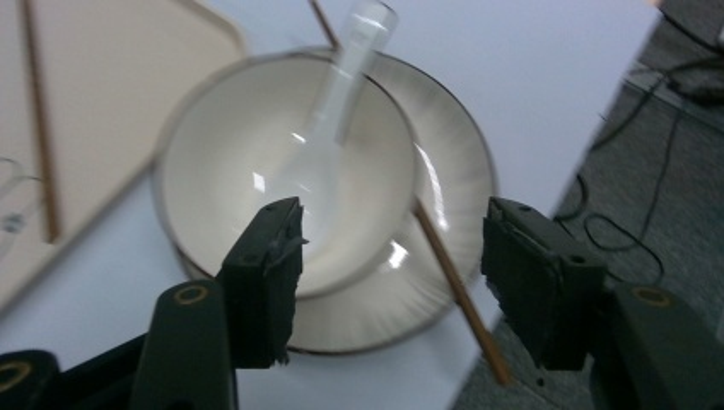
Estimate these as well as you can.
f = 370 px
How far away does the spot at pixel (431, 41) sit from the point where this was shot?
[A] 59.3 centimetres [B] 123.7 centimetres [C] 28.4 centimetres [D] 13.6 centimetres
C
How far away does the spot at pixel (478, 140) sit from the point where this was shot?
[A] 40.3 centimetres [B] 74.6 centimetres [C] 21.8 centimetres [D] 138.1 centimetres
C
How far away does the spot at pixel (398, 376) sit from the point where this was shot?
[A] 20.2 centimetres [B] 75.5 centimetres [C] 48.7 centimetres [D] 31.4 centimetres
A
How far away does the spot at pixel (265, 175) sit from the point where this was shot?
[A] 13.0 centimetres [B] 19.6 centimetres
B
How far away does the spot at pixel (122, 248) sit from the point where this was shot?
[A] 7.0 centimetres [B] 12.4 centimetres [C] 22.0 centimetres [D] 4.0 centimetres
C
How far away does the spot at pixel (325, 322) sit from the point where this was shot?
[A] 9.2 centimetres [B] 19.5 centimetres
B
